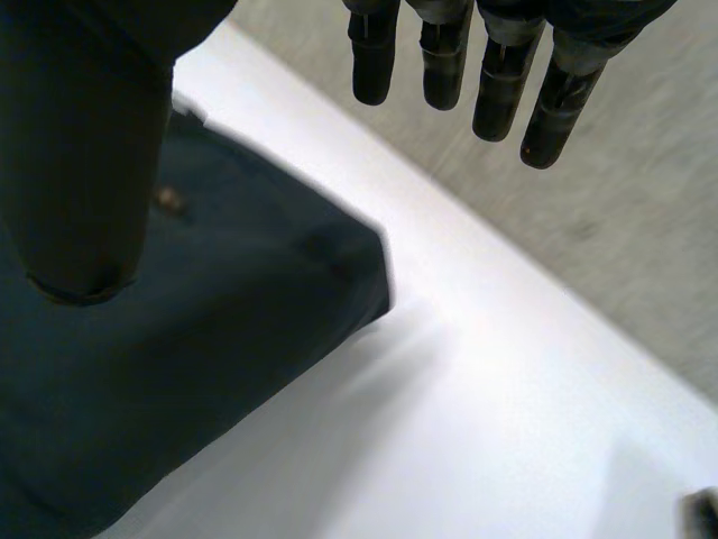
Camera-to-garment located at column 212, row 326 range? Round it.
7 inches or so.
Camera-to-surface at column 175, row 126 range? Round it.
10 inches or so.
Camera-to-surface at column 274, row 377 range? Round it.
8 inches or so.
